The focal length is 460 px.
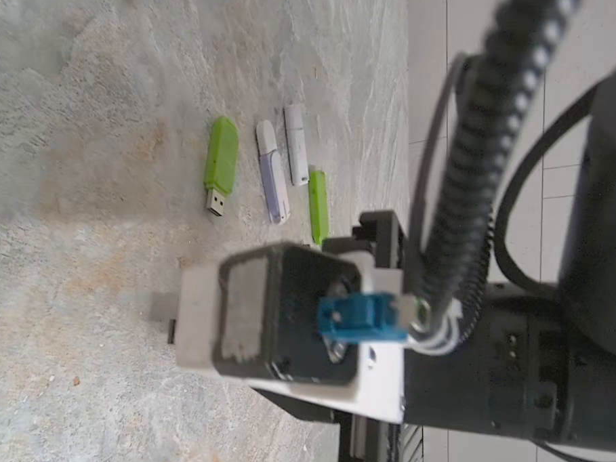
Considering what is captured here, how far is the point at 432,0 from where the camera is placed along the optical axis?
74.9cm

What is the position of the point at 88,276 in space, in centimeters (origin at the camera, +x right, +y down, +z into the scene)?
(-9.4, 1.8, 18.1)

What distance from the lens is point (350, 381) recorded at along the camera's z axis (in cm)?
14.2

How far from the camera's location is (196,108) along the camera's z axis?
0.258m

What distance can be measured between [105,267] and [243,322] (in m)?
0.091

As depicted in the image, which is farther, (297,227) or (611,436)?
(297,227)

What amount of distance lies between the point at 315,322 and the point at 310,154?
279mm

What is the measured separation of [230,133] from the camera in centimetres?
27.8

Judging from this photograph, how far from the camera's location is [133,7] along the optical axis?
22.0cm

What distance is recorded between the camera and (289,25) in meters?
0.374

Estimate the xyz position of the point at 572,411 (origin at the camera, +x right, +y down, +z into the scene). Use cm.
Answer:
(9.4, 6.2, 17.3)

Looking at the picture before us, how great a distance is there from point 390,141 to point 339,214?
0.214 meters

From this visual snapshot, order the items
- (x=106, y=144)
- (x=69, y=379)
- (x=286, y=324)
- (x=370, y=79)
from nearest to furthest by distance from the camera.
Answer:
1. (x=286, y=324)
2. (x=69, y=379)
3. (x=106, y=144)
4. (x=370, y=79)

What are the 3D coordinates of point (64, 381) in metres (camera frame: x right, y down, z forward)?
(-0.098, 0.056, 0.164)

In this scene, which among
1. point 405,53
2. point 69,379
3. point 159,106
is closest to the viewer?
point 69,379

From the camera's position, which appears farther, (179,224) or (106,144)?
(179,224)

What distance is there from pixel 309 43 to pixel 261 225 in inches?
6.61

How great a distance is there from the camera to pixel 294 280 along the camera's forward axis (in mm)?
127

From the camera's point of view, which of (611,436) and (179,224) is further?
(179,224)

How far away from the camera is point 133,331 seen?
0.201m

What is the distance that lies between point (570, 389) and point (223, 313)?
128mm

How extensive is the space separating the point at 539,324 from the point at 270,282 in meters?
0.110

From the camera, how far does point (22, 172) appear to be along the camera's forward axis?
159mm
